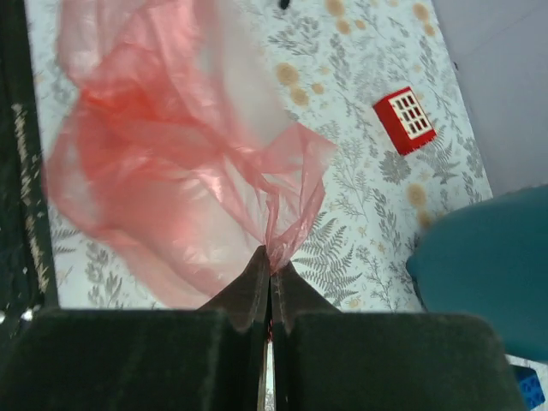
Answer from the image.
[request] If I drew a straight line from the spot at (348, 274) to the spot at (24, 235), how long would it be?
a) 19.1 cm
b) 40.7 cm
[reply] b)
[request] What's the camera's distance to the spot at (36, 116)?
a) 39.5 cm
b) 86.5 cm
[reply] a)
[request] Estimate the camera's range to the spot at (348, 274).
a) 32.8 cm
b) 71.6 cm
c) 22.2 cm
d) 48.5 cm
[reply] d)
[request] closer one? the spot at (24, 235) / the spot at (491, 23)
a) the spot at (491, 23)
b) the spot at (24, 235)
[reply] b)
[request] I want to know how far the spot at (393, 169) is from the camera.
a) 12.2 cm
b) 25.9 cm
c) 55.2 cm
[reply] c)
